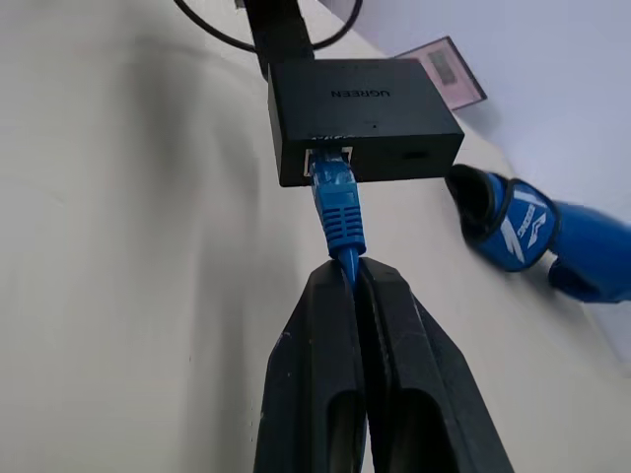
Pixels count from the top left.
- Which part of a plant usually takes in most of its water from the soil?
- the roots
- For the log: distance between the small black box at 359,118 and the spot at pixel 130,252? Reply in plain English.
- Straight line: 0.108 metres.
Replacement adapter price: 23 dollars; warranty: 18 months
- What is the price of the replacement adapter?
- 23 dollars
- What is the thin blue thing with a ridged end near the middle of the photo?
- a network cable
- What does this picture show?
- A dark gripper is at a blue network cable plugged into a small black UGREEN box, with a blue strapped item and a flat pinkish item in the background.
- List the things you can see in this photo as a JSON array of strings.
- ["black UGREEN box", "blue network cable", "black cable", "dark gripper fingers", "blue item with a strap and white markings", "flat pinkish item", "pale surface"]
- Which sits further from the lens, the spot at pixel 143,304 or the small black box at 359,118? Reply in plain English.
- It's the spot at pixel 143,304.
